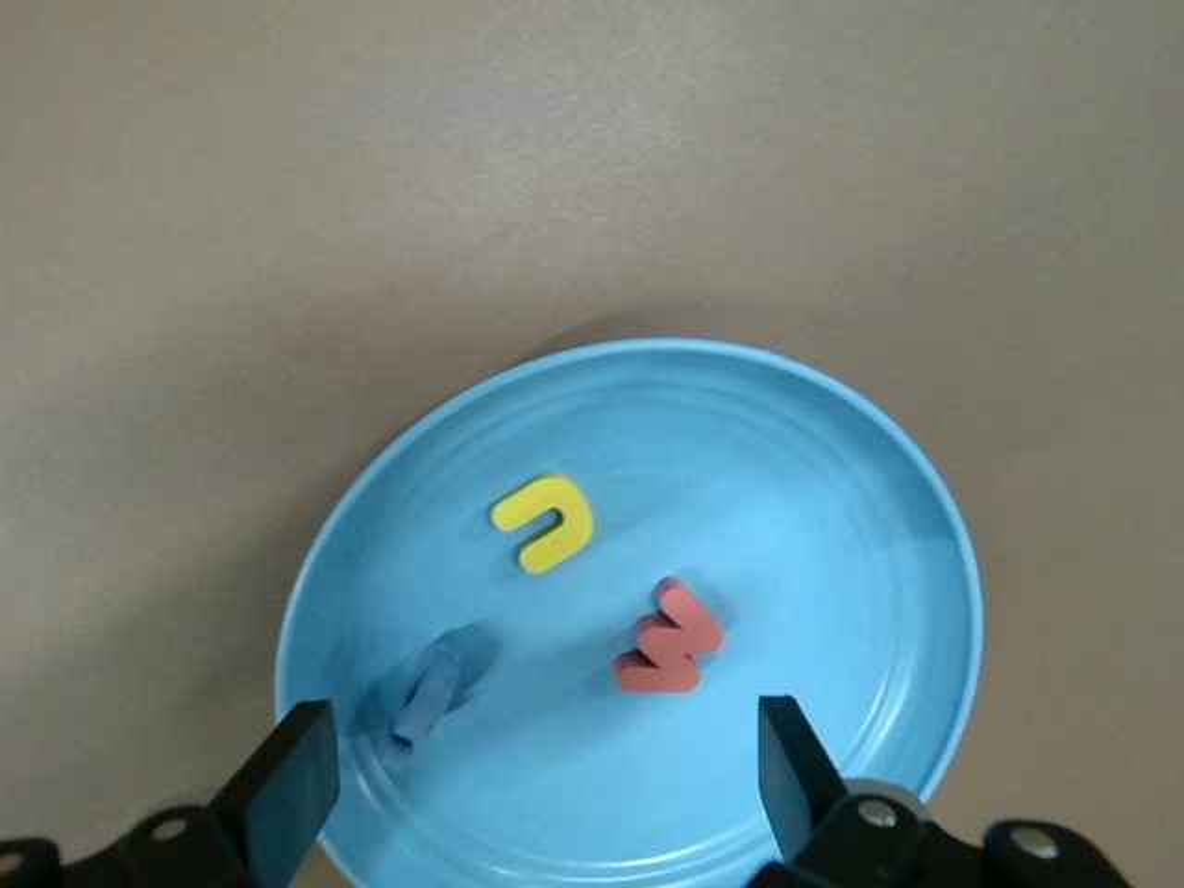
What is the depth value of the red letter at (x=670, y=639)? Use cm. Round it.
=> About 21 centimeters from the camera.
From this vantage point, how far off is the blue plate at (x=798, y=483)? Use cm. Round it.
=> Depth: 21 centimeters.
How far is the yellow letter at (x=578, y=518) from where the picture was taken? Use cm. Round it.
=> Looks like 20 centimeters.
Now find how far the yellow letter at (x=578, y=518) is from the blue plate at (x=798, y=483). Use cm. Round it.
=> It's about 6 centimeters.
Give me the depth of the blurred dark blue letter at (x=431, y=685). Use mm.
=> It's roughly 194 millimeters from the lens.
